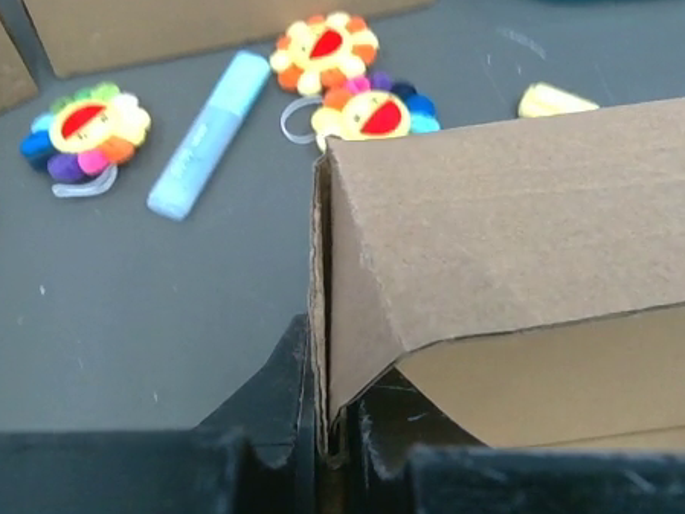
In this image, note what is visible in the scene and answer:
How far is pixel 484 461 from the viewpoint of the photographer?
0.109 ft

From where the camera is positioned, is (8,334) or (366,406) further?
(8,334)

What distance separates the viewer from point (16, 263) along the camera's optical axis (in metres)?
0.308

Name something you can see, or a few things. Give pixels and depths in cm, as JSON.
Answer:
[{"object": "light blue marker", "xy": [208, 139], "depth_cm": 33.5}]

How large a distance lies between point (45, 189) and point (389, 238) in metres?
0.295

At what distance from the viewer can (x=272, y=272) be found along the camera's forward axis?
315mm

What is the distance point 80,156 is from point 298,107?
0.130 m

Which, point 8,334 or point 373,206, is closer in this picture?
point 373,206

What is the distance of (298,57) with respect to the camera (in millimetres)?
367

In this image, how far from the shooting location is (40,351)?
287 millimetres

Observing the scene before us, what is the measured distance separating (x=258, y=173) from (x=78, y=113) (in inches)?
4.25

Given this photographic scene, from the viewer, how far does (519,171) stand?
0.107 m

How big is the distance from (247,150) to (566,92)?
210 millimetres

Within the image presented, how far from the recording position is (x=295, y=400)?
0.091 m

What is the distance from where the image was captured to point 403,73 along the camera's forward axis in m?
0.388

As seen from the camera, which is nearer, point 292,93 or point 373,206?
point 373,206

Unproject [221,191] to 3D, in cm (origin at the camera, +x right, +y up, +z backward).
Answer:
(-6.8, 3.7, -33.7)

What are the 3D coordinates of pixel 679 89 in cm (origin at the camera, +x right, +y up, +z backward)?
(22.4, 11.1, -39.6)
